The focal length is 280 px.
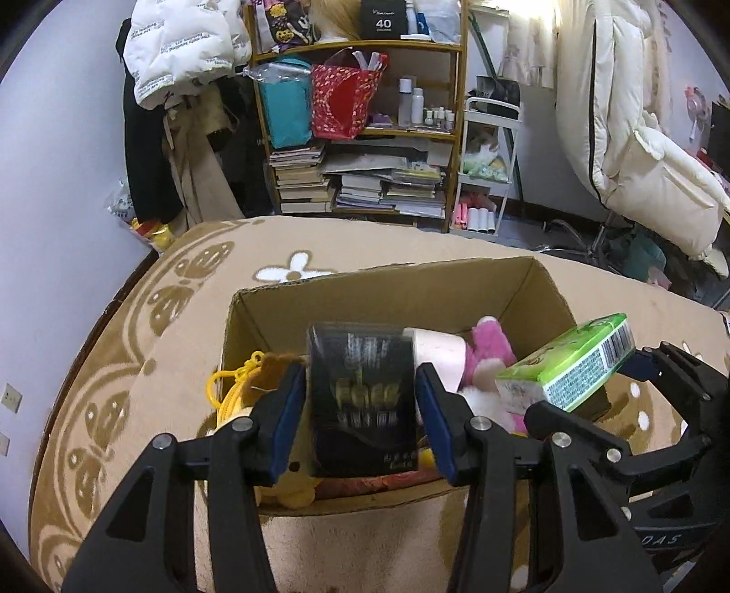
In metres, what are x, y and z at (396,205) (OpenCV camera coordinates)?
(0.134, -0.354, 1.029)

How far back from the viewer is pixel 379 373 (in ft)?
0.340

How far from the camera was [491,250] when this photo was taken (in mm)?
398

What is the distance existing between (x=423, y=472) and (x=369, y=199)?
99.2cm

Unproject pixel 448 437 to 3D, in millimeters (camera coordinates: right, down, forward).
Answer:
(26, 41, 72)

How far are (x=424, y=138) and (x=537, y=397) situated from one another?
978 mm

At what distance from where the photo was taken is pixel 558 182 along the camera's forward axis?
100.1 centimetres

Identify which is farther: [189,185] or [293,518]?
[189,185]

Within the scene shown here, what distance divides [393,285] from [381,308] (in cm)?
2.6

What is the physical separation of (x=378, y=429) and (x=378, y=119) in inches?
40.26

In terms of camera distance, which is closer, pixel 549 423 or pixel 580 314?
pixel 549 423

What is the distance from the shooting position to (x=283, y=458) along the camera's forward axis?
75mm

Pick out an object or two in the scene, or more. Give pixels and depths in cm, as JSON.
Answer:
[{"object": "cardboard box", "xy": [388, 297], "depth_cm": 21.2}, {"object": "plush toys", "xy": [491, 360], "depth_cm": 20.9}, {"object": "black tissue pack", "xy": [362, 397], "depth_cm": 10.0}]

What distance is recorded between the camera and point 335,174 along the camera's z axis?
95.4 cm

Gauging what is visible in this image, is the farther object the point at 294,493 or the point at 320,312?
the point at 320,312

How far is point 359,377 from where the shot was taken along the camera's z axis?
102 mm

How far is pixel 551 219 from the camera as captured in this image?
3.692ft

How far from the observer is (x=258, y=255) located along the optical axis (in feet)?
1.285
